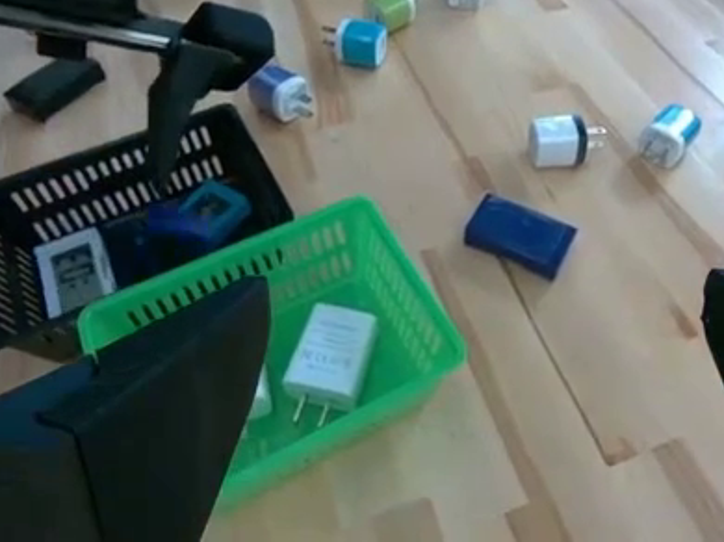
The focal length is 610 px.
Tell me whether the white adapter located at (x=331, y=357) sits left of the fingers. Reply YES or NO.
YES
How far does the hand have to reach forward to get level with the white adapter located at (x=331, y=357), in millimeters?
162
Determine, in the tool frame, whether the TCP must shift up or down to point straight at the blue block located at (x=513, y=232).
down
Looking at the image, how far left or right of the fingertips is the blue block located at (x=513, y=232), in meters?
0.032 to the right
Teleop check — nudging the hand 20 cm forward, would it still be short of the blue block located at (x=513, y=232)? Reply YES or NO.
YES
